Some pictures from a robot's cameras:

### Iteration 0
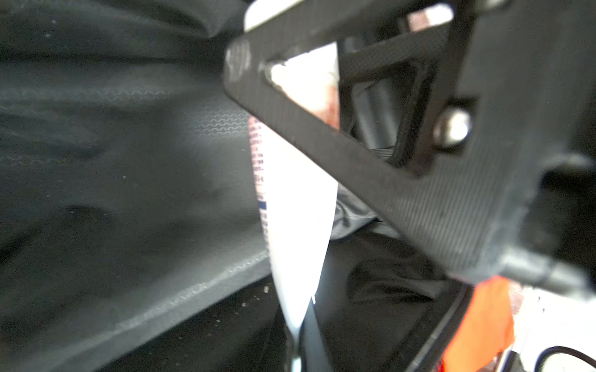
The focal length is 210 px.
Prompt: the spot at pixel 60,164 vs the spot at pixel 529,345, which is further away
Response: the spot at pixel 529,345

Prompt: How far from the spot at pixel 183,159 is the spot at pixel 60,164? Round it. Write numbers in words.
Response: seven centimetres

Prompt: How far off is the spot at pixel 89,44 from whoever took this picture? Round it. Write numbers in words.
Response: sixteen centimetres


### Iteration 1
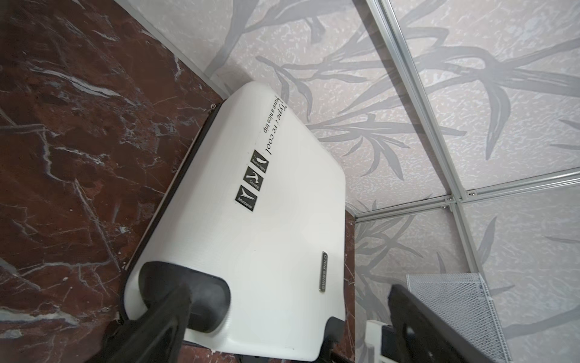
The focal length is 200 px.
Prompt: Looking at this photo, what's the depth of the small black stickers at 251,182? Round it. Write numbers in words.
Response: twenty-six centimetres

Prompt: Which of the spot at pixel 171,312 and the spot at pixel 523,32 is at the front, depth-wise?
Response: the spot at pixel 171,312

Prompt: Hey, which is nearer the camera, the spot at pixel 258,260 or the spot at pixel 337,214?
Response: the spot at pixel 258,260

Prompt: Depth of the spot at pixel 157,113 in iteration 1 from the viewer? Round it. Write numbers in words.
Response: forty-one centimetres


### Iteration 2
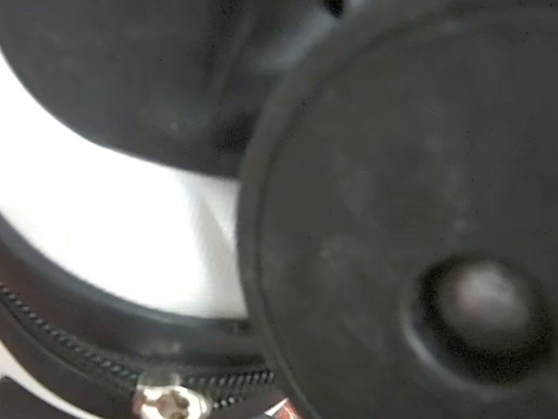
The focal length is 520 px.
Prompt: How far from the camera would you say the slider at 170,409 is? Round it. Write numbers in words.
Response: nine centimetres


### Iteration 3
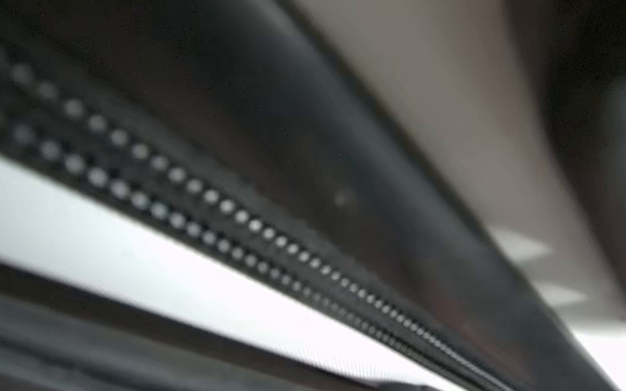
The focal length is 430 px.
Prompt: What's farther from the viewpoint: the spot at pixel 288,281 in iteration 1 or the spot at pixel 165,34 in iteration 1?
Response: the spot at pixel 165,34 in iteration 1

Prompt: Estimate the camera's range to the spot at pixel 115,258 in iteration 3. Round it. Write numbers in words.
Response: five centimetres

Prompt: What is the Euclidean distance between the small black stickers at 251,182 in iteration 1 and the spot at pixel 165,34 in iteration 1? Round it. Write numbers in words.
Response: forty-six centimetres

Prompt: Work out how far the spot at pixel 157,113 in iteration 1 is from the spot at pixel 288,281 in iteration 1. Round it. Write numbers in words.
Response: thirty-nine centimetres

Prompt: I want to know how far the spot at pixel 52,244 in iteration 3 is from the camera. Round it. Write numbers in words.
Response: five centimetres

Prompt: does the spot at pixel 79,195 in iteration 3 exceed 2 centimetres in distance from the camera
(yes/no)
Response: yes

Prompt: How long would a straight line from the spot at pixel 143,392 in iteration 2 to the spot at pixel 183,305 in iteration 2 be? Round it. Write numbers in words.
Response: two centimetres

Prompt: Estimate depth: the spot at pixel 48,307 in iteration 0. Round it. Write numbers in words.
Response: thirteen centimetres

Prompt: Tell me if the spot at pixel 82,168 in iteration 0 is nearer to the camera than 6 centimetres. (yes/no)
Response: no

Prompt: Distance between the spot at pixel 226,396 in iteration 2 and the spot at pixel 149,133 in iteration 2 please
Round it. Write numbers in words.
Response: five centimetres

